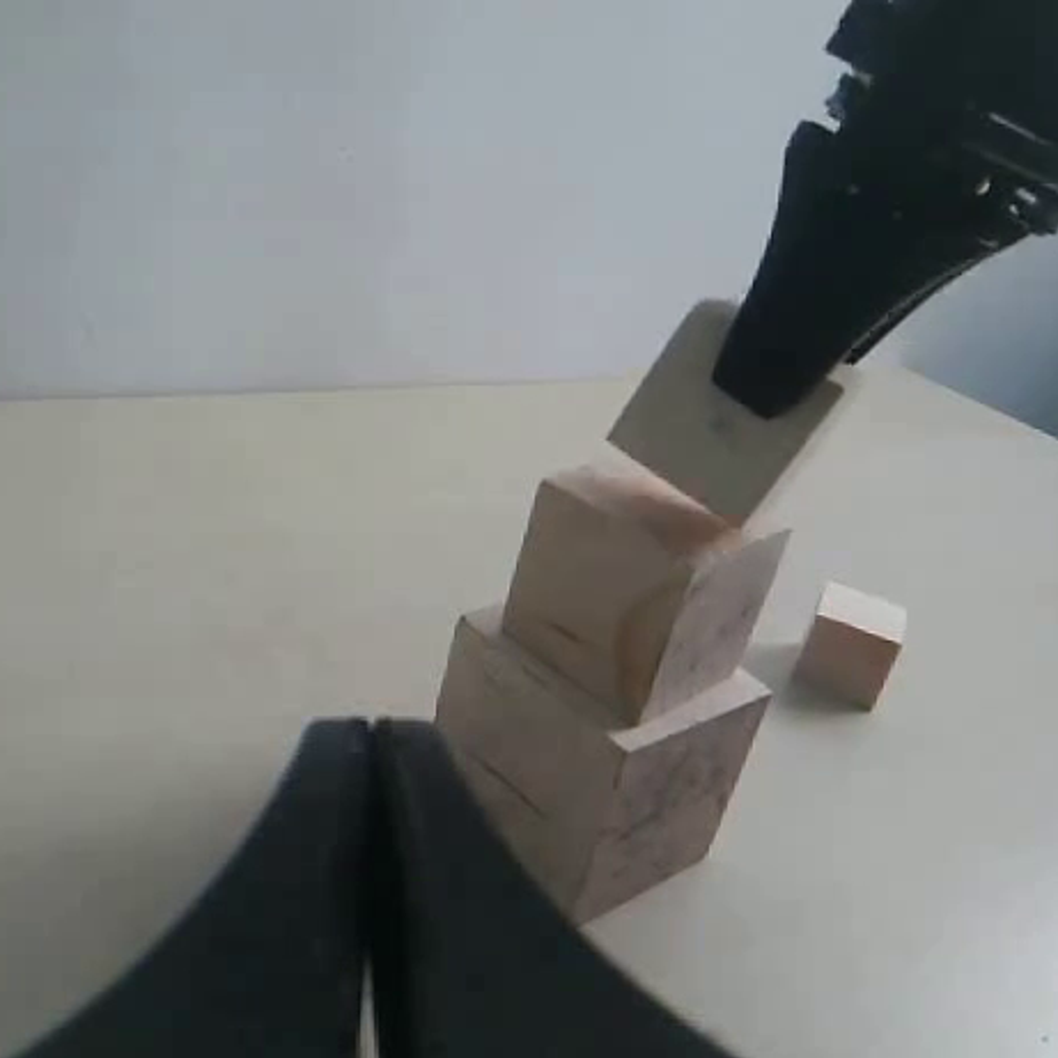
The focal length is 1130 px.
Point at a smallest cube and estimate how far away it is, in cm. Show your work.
Pixel: (857, 636)
Opposite edges: (832, 693), (871, 595)
Apparent span = √((871 - 832)² + (693 - 595)²) = 105 px
Real span ≈ 5.1 cm
Depth = focal length × real span / apparent span = 1130 × 5.1 / 105 = 54.9 cm
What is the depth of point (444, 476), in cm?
70.6
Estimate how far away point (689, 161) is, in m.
0.86
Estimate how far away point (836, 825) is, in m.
0.45
